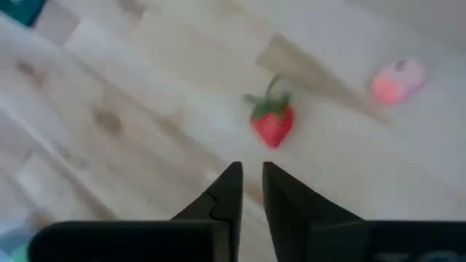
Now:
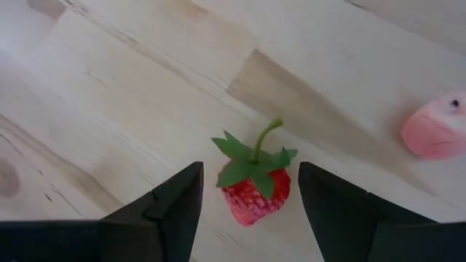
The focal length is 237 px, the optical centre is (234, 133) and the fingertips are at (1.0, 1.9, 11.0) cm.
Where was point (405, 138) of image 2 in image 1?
[372, 90]
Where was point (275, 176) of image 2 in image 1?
[283, 108]
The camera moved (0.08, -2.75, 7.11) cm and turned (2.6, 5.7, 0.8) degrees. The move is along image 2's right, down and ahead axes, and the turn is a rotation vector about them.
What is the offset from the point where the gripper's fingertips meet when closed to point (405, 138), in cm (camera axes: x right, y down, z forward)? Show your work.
Same point in image 1: (372, 90)
Lens distortion: small
With the camera's turn undone = (372, 90) rotated by (-2.6, -5.7, -0.8) degrees = (341, 101)
Parallax in x = 341 − 405 = -64 px
Pixels from centre = 341 − 234 = 107 px
Depth = (focal length × move right − pixels from centre × move ahead) ÷ parallax = (237 × 0.08 − 107 × 7.11) ÷ (-64) = (18.96 − 760.77) ÷ (-64) = -741.81 ÷ (-64) = 11.6 cm
Right of the camera = (x − centre x) × depth ÷ focal length = (405 − 234) × 11.6 ÷ 237 = 8.4 cm
Down from the camera = (y − centre y) × depth ÷ focal length = (138 − 133) × 11.6 ÷ 237 = 0.2 cm
From the fingertips = (right, down, depth) − fingertips = (8.4, 0.2, 11.6) − (1.0, 1.9, 11.0) = (7.4, -1.7, 0.6) cm
If I closed now, would that point be between the fingertips? no
